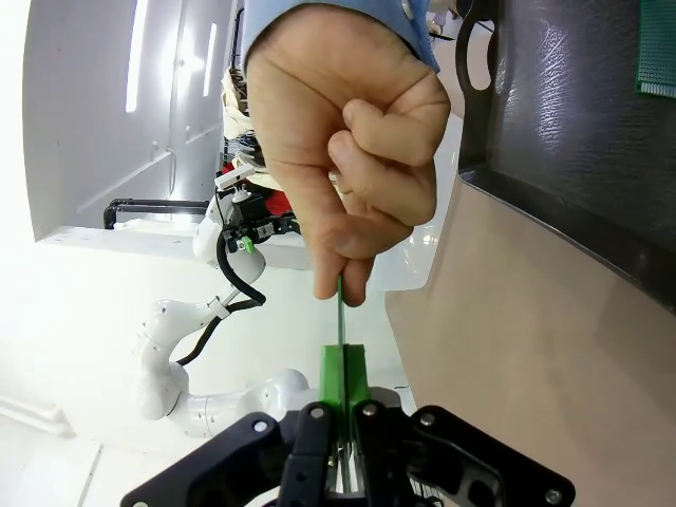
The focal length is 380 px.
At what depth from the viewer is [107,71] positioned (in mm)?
2156

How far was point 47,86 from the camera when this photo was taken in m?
1.524

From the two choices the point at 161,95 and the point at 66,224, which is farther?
the point at 161,95

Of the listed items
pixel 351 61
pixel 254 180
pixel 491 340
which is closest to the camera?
pixel 351 61

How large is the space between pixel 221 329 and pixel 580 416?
77.15 inches

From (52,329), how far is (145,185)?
1778mm

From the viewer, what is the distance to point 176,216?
2157mm

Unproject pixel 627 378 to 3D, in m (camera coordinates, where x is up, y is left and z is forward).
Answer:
(-0.082, -0.203, 0.204)

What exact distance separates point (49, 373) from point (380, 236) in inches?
118.90

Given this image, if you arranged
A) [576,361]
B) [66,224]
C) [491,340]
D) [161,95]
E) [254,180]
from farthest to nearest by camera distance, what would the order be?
[161,95]
[66,224]
[254,180]
[491,340]
[576,361]

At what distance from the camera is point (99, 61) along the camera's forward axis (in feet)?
6.640

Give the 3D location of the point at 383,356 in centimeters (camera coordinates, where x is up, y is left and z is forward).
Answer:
(-51.9, -24.7, 204.7)

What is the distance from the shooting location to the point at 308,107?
0.554 ft

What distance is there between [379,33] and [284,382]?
0.856m

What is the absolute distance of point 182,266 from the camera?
1.810 m

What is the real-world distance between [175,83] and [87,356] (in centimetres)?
295.2

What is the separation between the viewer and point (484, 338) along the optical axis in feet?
1.408

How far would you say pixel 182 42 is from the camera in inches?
135.75

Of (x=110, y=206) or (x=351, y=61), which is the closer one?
(x=351, y=61)

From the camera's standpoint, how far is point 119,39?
219.6cm

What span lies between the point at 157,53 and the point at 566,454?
3909mm

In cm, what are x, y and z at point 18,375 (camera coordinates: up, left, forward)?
(-90.0, 254.2, 215.8)

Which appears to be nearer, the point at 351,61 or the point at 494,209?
the point at 351,61
